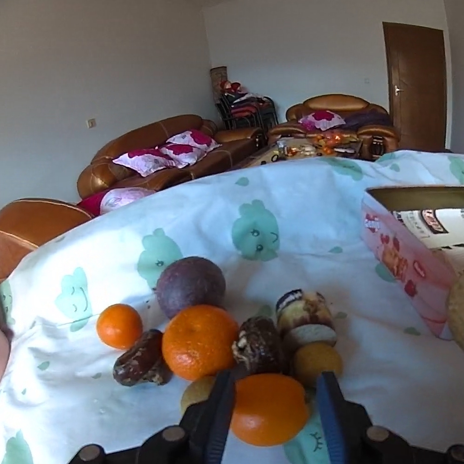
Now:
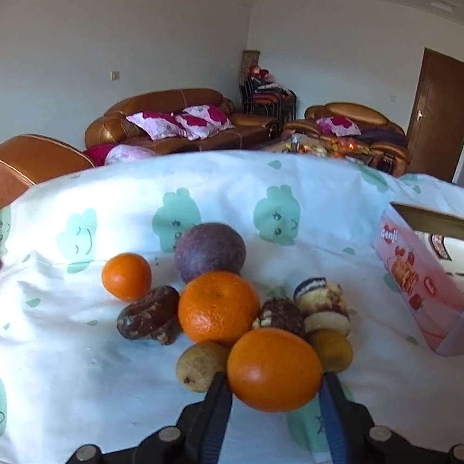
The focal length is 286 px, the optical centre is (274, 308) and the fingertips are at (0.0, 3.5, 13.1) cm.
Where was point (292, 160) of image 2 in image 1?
[258, 173]
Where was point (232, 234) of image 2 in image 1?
[205, 265]
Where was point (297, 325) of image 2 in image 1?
[274, 346]
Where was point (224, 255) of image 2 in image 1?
[199, 288]
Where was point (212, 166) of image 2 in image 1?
[183, 200]
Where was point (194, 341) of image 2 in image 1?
[184, 378]
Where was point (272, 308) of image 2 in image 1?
[245, 332]
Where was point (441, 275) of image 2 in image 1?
[428, 255]
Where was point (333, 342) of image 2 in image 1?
[315, 356]
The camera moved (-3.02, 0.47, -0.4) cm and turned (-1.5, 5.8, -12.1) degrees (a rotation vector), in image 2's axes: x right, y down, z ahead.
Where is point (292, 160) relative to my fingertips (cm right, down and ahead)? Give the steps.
In image 1: (258, 173)
Lens distortion: large, but it mostly cancels out here
With the camera's turn undone = (258, 173) rotated by (1.5, -5.8, 12.1) degrees = (259, 160)
Shift in x = 259 - 292 = -33 px
Pixels from centre = 259 - 274 = -15 px
Depth = (focal length * move right - pixels from centre * move ahead) / shift = (286 * (-3.02) - (-15) * (-0.4)) / (-33) = (-863.72 - 6) / (-33) = -869.72 / (-33) = 26.4 cm
Right of the camera: about 1.8 cm
Down from the camera: about -15.1 cm
Offset = (right, down, depth) - fingertips = (1.8, -15.1, 26.4) - (0.0, 3.5, 13.1) = (1.8, -18.6, 13.3) cm
Would closing now pinch that exact spot? no
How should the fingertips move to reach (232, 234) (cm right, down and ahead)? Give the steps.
In image 1: (205, 265)
Lens distortion: small
With the camera's turn undone = (205, 265) rotated by (1.5, -5.8, 12.1) degrees = (185, 239)
Shift in x = 185 - 232 = -47 px
Pixels from centre = 185 - 274 = -89 px
Depth = (focal length * move right - pixels from centre * move ahead) / shift = (286 * (-3.02) - (-89) * (-0.4)) / (-47) = (-863.72 - 35.6) / (-47) = -899.32 / (-47) = 19.1 cm
Right of the camera: about -2.9 cm
Down from the camera: about -5.1 cm
Offset = (right, down, depth) - fingertips = (-2.9, -5.1, 19.1) - (0.0, 3.5, 13.1) = (-2.9, -8.6, 6.0) cm
Would closing now pinch that exact spot? no
